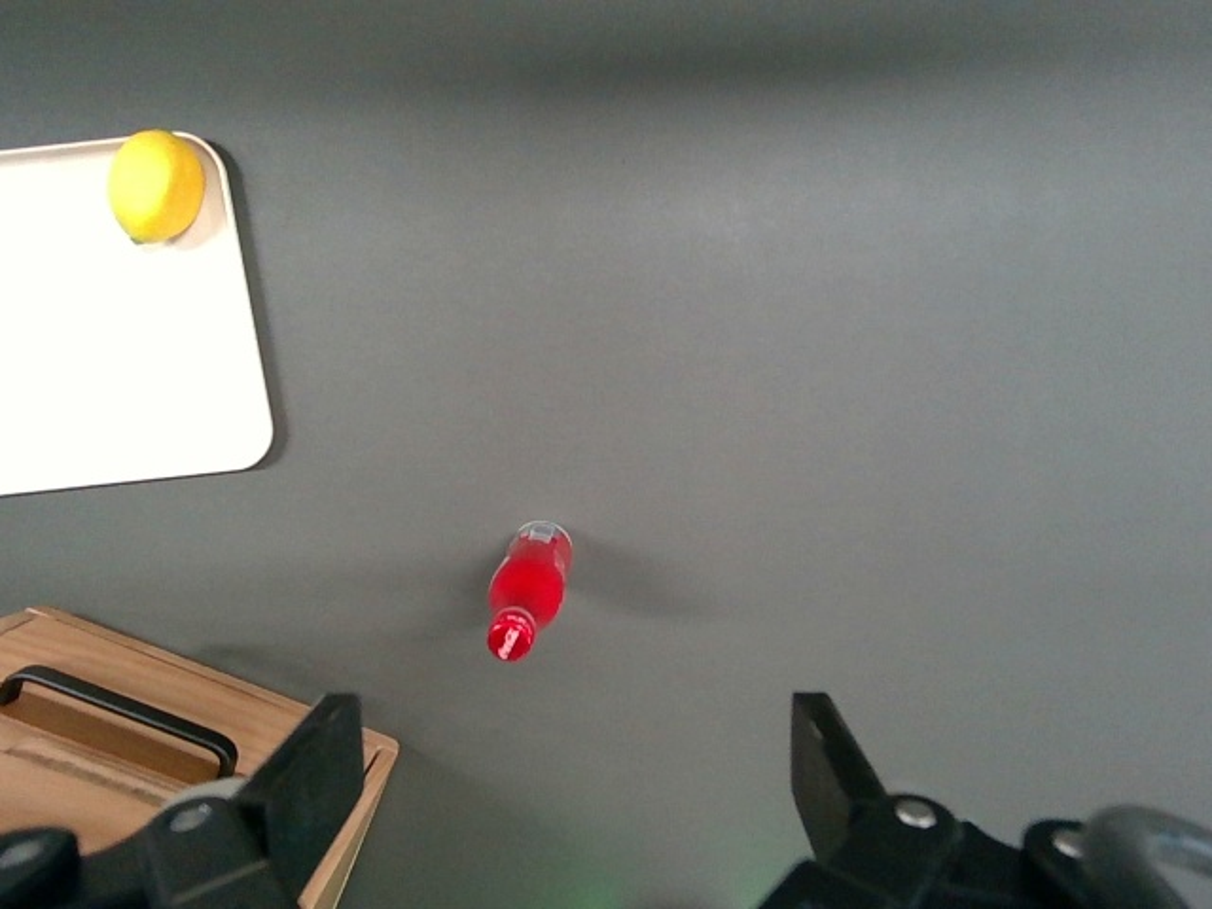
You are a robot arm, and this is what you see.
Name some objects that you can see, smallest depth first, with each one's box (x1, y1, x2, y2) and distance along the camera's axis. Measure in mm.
1. wooden box: [0, 608, 398, 909], 487 mm
2. red bottle: [487, 521, 572, 661], 498 mm
3. yellow lemon: [108, 129, 205, 242], 526 mm
4. white tray: [0, 133, 273, 494], 592 mm

